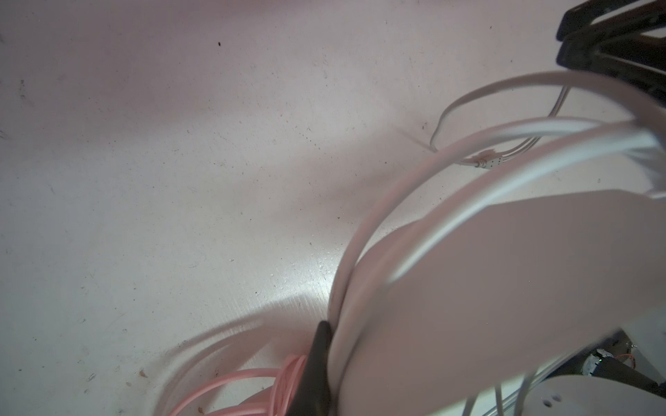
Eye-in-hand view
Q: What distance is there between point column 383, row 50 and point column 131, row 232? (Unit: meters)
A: My estimate is 0.261 meters.
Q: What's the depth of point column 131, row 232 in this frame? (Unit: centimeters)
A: I'd say 18.2 centimeters.
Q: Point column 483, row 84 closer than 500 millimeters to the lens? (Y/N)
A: Y
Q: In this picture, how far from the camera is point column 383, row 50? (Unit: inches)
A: Its depth is about 8.6 inches.
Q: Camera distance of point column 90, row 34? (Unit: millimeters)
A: About 159 millimeters.
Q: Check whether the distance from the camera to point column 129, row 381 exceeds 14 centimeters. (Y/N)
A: Y
